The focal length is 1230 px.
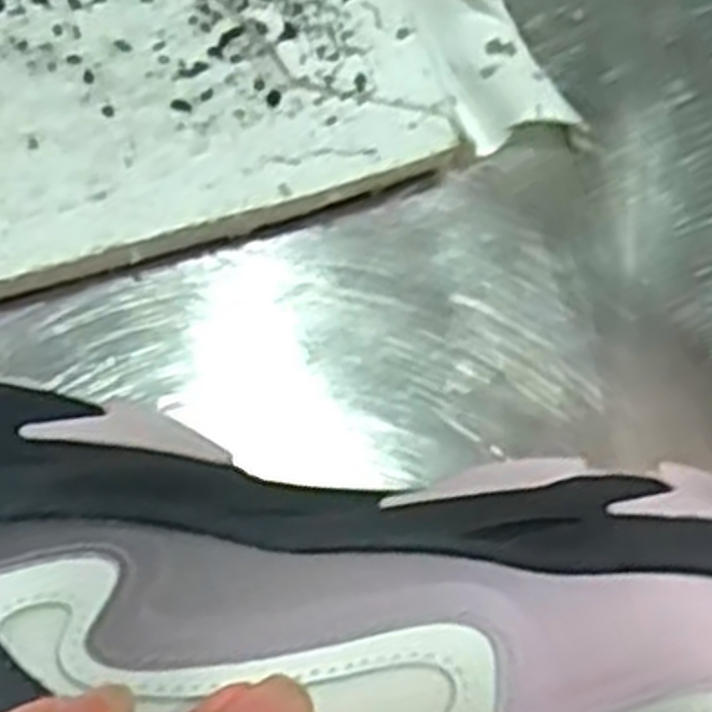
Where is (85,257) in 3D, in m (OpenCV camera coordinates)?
(-0.064, -0.023, 0.291)

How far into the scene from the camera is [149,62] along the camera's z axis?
0.312 meters

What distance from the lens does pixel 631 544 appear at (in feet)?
0.672

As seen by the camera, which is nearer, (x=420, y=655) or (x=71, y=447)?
(x=420, y=655)

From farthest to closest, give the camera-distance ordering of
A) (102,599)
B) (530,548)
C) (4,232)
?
(4,232), (530,548), (102,599)

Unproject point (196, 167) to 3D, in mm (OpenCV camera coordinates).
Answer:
(-39, -46, 302)

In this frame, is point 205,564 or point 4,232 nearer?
point 205,564

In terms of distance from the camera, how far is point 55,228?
29.2cm

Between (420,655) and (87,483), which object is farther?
(87,483)

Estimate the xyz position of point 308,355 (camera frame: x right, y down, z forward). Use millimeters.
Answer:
(-12, 0, 313)

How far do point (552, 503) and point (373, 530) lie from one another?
0.032 m

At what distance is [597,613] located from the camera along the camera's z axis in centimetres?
19.2

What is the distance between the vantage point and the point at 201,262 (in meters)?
0.309

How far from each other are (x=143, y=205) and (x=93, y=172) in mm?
15

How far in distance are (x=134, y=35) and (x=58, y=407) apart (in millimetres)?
125

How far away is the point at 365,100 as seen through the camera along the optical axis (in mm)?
310

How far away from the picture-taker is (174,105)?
1.010 ft

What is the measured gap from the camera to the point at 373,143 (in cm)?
30.6

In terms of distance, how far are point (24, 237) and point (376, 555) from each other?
13.7cm

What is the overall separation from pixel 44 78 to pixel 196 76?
1.48 inches

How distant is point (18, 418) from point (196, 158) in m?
0.103

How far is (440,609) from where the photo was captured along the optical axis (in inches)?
7.47

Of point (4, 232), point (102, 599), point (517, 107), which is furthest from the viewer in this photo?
point (517, 107)
